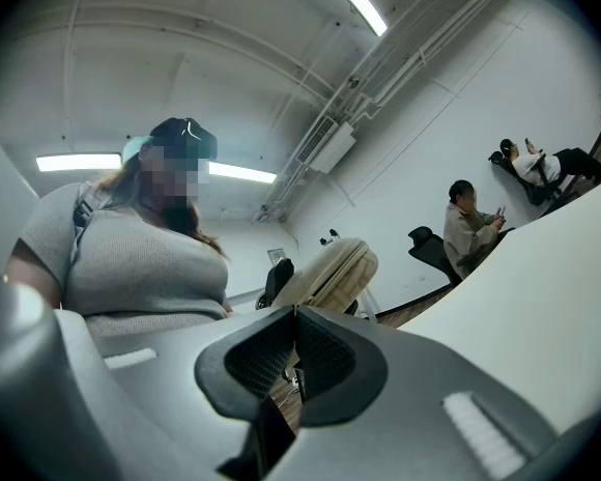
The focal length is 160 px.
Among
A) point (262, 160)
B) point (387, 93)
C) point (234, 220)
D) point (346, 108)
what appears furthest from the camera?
point (234, 220)

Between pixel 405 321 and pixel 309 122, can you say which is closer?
pixel 405 321

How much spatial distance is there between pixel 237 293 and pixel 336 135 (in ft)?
9.82

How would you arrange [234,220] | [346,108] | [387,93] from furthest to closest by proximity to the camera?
[234,220], [346,108], [387,93]

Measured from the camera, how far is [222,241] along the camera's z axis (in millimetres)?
2777

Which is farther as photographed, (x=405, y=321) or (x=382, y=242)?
(x=382, y=242)

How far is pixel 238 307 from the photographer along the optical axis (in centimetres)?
238.1

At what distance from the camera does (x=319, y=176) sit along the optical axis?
10.106ft

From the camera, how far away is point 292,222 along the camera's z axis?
3794 mm

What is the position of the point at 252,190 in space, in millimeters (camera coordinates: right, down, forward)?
(-962, -997, 2935)

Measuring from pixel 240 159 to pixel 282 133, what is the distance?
82.6 cm

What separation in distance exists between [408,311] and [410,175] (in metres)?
2.02

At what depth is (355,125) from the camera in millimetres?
2217

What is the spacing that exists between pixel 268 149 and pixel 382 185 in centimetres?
200.3

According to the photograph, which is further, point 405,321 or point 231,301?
point 231,301

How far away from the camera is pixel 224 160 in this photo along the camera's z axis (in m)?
2.19

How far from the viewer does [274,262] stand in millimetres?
3178

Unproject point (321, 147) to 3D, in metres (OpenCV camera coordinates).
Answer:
(0.349, -1.485, 2.252)

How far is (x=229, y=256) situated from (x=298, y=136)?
250.6 cm

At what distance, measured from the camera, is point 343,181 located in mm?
2732

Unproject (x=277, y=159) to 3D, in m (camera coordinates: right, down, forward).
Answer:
(-0.433, -1.513, 2.666)

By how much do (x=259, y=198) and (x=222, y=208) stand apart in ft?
2.79

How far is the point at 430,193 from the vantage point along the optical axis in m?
1.75
